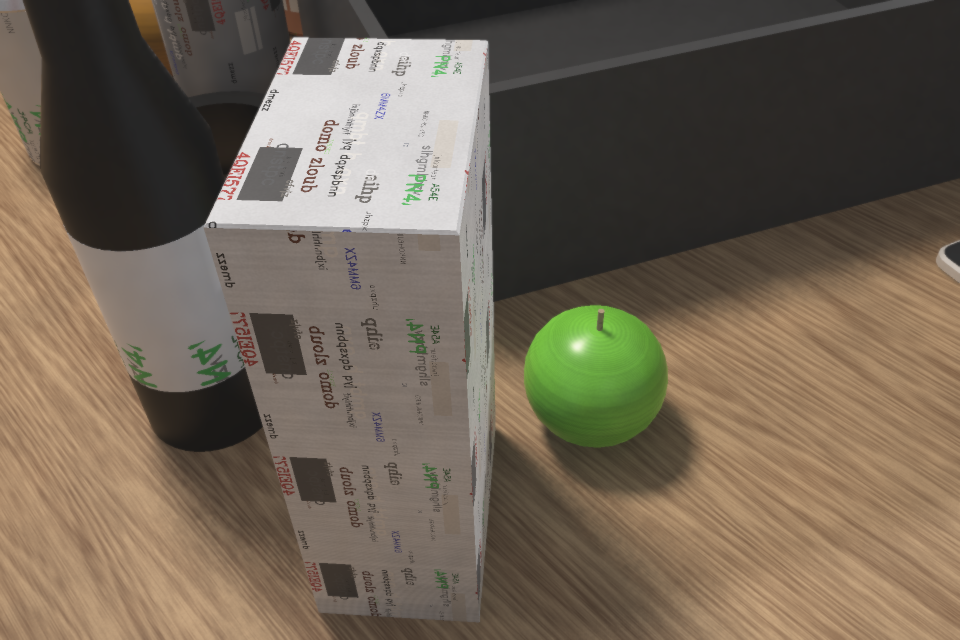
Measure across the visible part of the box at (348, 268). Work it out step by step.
Physical span ≈ 20.5 cm
Opposite edges: (344, 38), (355, 614)
Span in the image = √((355 − 344)² + (614 − 38)²) = 576 px
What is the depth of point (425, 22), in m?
0.672
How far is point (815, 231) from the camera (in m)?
0.501
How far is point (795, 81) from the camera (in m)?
0.438
